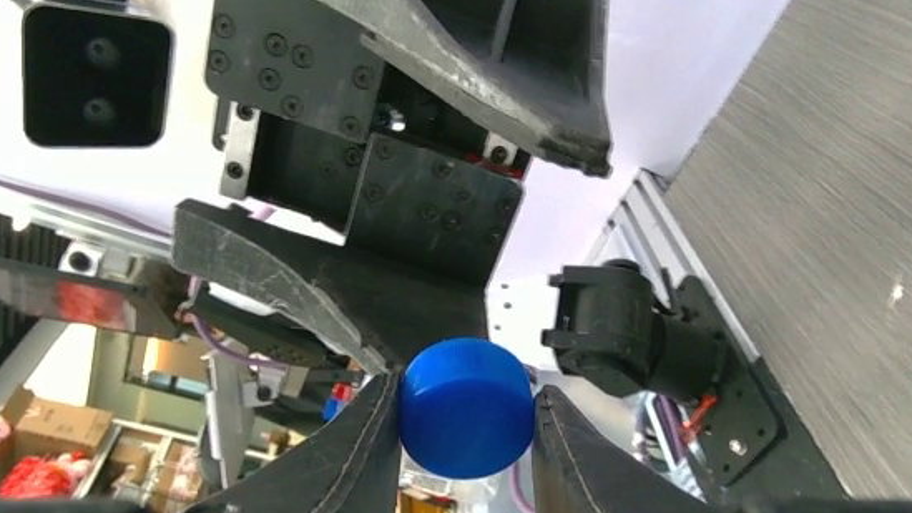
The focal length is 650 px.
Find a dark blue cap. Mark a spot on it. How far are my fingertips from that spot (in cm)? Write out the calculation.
Where the fingertips would meet: pixel (467, 393), depth ≈ 14.9 cm
Dark blue cap: pixel (469, 404), depth ≈ 13.2 cm
Ahead = object depth − fingertip depth = 13.2 − 14.9 = -1.7 cm
Right of the fingertips ≈ 0.1 cm
Down from the fingertips ≈ 0.0 cm
Distance = √(ahead² + right² + down²) = √((-1.7)² + 0.1² + 0.0²) = 1.7 cm
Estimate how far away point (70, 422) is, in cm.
370.6
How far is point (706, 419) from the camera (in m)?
0.513
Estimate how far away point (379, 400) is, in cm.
12.5
